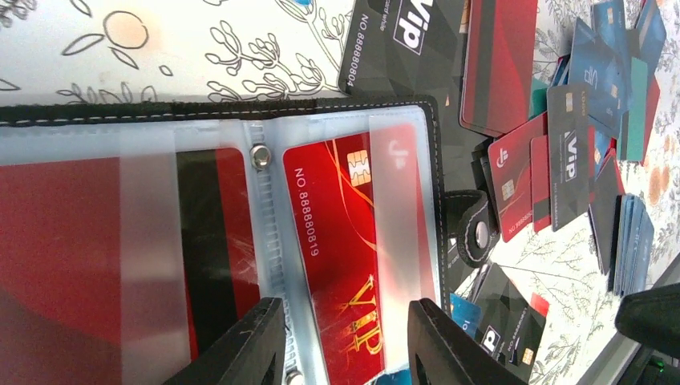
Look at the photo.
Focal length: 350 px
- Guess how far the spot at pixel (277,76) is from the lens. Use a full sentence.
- Looking through the camera, the spot at pixel (277,76) is about 10.6 centimeters away.
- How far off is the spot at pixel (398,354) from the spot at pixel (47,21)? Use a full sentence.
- The spot at pixel (398,354) lies at a distance from the spot at pixel (47,21) of about 14.1 centimeters.
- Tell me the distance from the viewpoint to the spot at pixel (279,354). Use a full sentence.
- The camera's distance to the spot at pixel (279,354) comes out to 8.8 centimeters.
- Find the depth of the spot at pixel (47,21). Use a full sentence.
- By my estimate, the spot at pixel (47,21) is 7.4 centimeters from the camera.
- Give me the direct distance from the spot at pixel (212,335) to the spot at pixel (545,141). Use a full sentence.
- The 3D distance between the spot at pixel (212,335) and the spot at pixel (545,141) comes to 19.7 centimeters.
